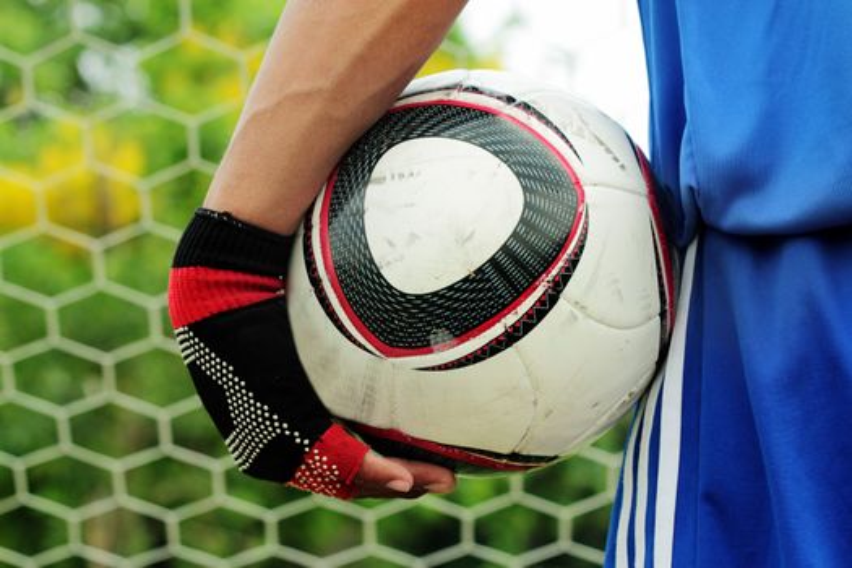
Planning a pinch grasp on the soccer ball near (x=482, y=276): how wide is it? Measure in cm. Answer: 21.4 centimeters
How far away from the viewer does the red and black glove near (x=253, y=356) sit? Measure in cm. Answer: 90.4 centimeters
